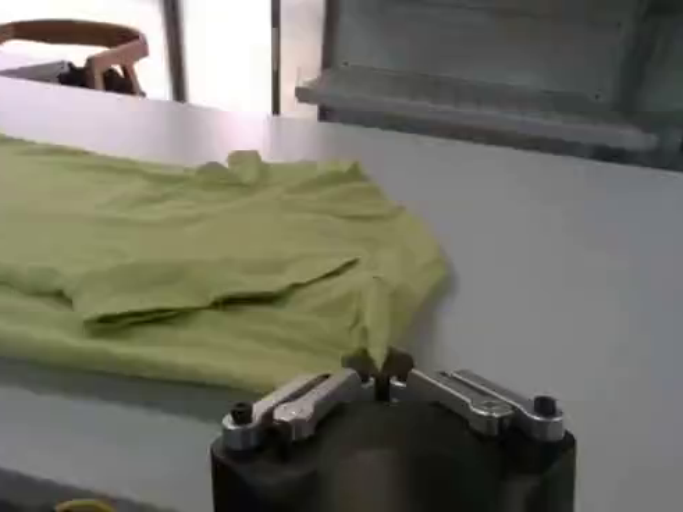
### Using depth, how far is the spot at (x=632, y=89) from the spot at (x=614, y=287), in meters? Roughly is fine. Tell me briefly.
The straight-line distance between the spot at (x=632, y=89) and the spot at (x=614, y=287) is 1.28 m.

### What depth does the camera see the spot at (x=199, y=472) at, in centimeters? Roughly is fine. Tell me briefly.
The camera is separated from the spot at (x=199, y=472) by 19 cm.

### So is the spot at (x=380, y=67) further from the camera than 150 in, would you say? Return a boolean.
false

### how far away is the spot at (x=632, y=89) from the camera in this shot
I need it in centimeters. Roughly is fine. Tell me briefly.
The spot at (x=632, y=89) has a depth from the camera of 132 cm.

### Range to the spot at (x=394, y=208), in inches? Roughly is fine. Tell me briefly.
The camera is separated from the spot at (x=394, y=208) by 17 in.

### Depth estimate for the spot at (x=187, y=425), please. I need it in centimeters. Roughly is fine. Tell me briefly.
The distance from the camera to the spot at (x=187, y=425) is 22 cm.

